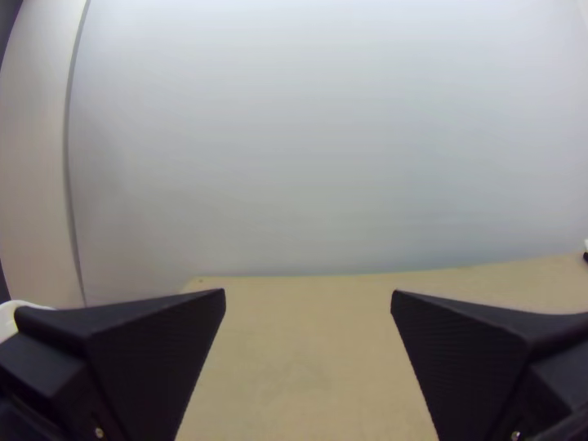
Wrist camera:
closer one (the spot at 351,365, the spot at 529,154):
spot at 351,365
3D dist the spot at 529,154 to the spot at 496,235 (m):
0.250
range to the spot at 138,150 (m):
0.554
viewer distance to the spot at 496,235 (m):
0.593
camera-to-spot at 338,174 distance (m):
0.565
real distance the spot at 338,174 to the spot at 436,26 (m):
0.451
the spot at 436,26 camera depth (m):
0.491
